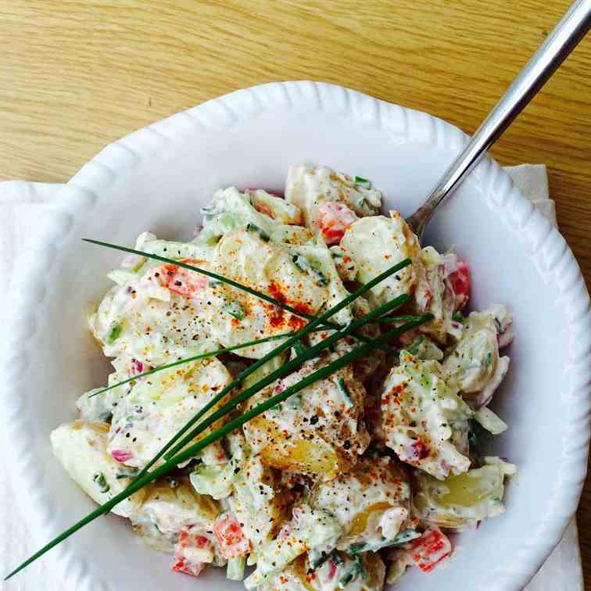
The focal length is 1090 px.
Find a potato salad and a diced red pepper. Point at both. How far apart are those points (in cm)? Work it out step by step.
Potato salad: pixel (313, 443), depth ≈ 35.7 cm
Diced red pepper: pixel (185, 279), depth ≈ 37.4 cm
Difference across the image ≈ 7.0 cm
Depth difference = 37.4 - 35.7 = 1.7 cm
Straight-line distance = √(difference across the image² + depth difference²) = √(7.0² + 1.7²) = 7.2 cm
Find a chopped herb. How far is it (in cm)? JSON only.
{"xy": [385, 542], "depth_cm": 36.8}
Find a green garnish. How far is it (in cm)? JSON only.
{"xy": [217, 437], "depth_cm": 34.8}
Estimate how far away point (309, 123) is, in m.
0.402
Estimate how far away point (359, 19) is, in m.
0.458
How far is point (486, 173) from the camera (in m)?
0.393
